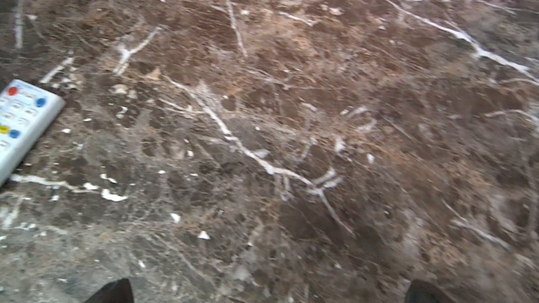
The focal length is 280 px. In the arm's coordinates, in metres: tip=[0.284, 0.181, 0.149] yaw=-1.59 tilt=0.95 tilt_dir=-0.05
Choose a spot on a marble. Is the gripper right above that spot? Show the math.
Marble: at (346, 118)
Spot straight below the gripper: (257, 295)
Offset right in the picture ≈ 0.088 m
Offset up in the picture ≈ 0.146 m
Picture right, in the arm's axes = (cos(yaw), sin(yaw)) = (cos(-1.59), sin(-1.59)) = (-0.019, -1.000)
Picture up, in the arm's axes = (-sin(yaw), cos(yaw)) = (1.000, -0.019)
Move = offset right * picture right + offset up * picture up = 0.088 * (-0.019, -1.000) + 0.146 * (1.000, -0.019) = (0.144, -0.091) m
Goal = tip + move = (0.284, 0.181) + (0.144, -0.091) = (0.428, 0.090) m
Length of the move = sqrt(0.144^2 + (-0.091)^2) = 0.170 m
Lined up (within 0.02 m)? 0.170 >= 0.02, so no
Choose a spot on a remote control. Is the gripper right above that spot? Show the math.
Remote control: at (13, 119)
Spot straight below the gripper: (257, 295)
Offset right in the picture ≈ -0.217 m
Offset up in the picture ≈ 0.131 m
Picture right, in the arm's axes = (cos(yaw), sin(yaw)) = (cos(-1.59), sin(-1.59)) = (-0.019, -1.000)
Picture up, in the arm's axes = (-sin(yaw), cos(yaw)) = (1.000, -0.019)
Move = offset right * picture right + offset up * picture up = -0.217 * (-0.019, -1.000) + 0.131 * (1.000, -0.019) = (0.135, 0.215) m
Goal = tip + move = (0.284, 0.181) + (0.135, 0.215) = (0.419, 0.396) m
Length of the move = sqrt(0.135^2 + 0.215^2) = 0.254 m
Lined up (within 0.02 m)? 0.254 >= 0.02, so no
